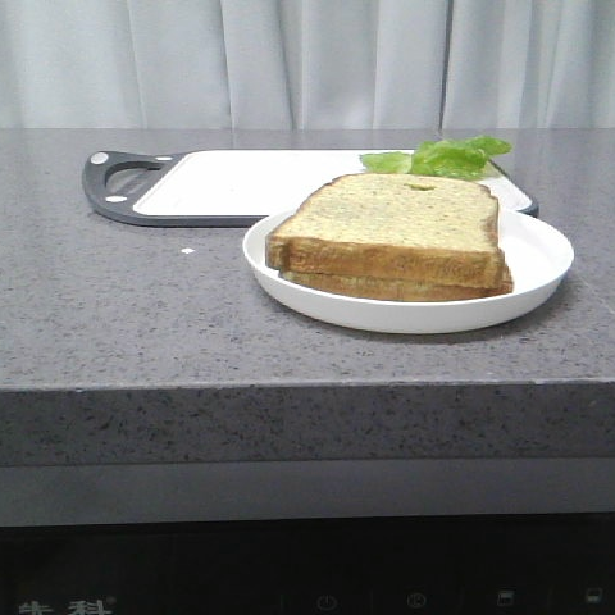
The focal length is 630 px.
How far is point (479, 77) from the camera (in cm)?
83.0
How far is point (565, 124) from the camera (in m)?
0.85
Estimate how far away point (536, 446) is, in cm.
27.6
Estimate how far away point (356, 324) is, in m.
0.29
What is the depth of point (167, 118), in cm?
83.7
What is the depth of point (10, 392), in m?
0.26
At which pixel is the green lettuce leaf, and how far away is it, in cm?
(463, 155), 54.2 cm
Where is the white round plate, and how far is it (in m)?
(533, 250), 0.383 m
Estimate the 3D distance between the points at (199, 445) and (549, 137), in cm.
73.7
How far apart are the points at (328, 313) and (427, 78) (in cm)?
61.4
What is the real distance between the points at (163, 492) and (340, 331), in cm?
11.6
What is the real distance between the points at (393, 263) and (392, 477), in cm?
10.3
